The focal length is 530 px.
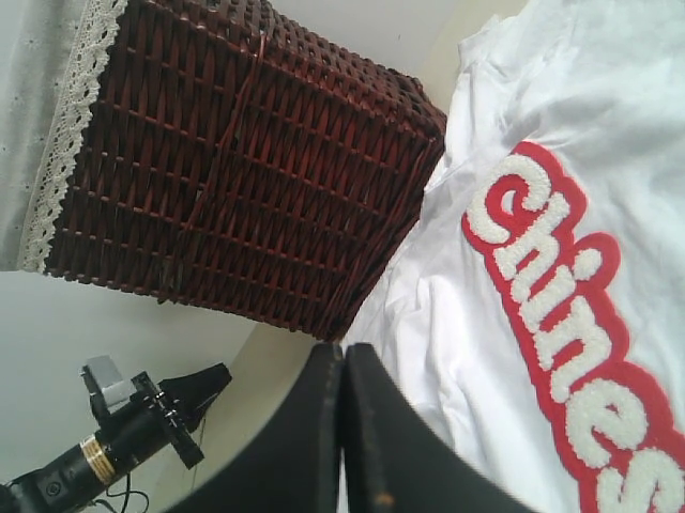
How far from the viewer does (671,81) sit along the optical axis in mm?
296

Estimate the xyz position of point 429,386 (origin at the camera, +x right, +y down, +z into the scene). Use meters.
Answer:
(0.065, 0.110, 0.388)

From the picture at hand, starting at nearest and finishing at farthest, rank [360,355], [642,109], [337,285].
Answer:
[360,355]
[642,109]
[337,285]

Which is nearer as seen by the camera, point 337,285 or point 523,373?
point 523,373

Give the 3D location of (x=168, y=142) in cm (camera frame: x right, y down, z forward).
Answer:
(-14.9, -8.1, 45.8)

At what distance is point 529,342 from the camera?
326 mm

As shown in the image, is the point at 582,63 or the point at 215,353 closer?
the point at 582,63

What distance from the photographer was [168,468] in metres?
1.262

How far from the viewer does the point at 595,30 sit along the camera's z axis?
1.210 ft

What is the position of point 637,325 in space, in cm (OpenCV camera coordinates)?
(14.8, 4.4, 26.6)

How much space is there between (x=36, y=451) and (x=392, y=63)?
1.112 meters

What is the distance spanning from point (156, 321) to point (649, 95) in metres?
0.896

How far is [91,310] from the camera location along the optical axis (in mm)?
956

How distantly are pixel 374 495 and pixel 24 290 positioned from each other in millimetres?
1006

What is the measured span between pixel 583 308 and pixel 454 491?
265 millimetres

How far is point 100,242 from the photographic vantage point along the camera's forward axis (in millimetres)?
500

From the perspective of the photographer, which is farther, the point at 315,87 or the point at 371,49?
the point at 371,49

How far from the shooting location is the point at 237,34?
43.1cm

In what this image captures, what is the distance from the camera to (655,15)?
1.065ft

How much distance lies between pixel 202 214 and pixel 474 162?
0.253 metres

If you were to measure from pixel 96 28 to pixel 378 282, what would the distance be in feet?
1.108

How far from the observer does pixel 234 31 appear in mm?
430

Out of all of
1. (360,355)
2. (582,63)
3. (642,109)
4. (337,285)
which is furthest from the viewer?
(337,285)
